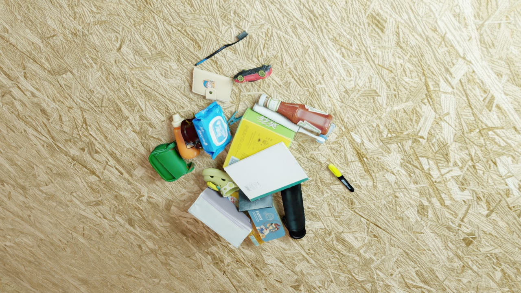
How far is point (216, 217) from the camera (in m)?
1.16
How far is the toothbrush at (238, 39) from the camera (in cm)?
99.2
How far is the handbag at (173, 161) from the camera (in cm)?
125.0
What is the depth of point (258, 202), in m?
1.20
